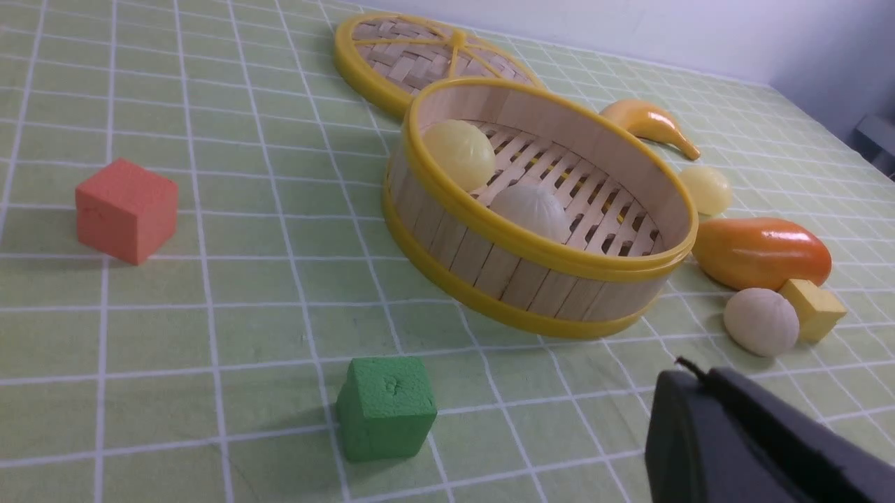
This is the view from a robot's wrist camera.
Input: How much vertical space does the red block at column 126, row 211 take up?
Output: 35 millimeters.
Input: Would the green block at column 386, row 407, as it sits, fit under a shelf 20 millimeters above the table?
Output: No.
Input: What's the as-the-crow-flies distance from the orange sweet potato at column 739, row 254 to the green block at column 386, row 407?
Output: 346 millimeters.
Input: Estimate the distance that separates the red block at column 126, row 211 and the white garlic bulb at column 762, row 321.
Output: 404 millimeters.
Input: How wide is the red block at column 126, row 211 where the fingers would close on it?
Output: 53 millimeters.
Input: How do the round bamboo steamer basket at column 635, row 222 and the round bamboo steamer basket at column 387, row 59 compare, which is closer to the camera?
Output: The round bamboo steamer basket at column 635, row 222.
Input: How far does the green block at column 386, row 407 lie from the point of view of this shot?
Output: 274 millimeters.
